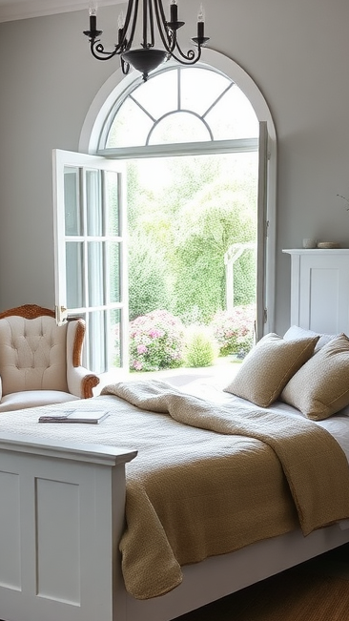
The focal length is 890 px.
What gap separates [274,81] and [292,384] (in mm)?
1998

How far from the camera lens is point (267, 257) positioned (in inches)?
206

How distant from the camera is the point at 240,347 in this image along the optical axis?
9860mm

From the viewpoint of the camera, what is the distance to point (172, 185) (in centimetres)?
1065

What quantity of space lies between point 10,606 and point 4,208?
3.86 m

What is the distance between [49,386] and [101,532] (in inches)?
108

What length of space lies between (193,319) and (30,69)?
490cm

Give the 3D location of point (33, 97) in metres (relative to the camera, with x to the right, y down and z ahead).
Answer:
(-0.95, -1.44, 6.09)

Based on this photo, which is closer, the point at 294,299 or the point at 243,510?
the point at 243,510

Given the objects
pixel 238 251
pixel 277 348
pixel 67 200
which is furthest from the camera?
pixel 238 251

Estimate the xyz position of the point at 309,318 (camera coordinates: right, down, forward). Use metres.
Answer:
(0.76, 0.04, 5.02)

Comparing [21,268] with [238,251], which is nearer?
[21,268]

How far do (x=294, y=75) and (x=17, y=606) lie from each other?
350 cm

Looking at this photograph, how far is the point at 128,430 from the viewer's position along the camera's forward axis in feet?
11.4

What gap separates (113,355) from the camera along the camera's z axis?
6.07 meters

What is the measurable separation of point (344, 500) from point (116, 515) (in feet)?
4.06

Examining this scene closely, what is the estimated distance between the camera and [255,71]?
5.29m

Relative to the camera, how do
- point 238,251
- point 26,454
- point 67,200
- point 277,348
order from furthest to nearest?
point 238,251
point 67,200
point 277,348
point 26,454

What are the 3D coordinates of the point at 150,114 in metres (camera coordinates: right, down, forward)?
(-0.16, -1.28, 5.90)

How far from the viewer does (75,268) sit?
5.71 m

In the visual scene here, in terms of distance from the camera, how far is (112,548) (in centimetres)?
260

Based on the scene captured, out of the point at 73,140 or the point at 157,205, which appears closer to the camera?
the point at 73,140

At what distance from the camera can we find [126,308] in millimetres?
6194
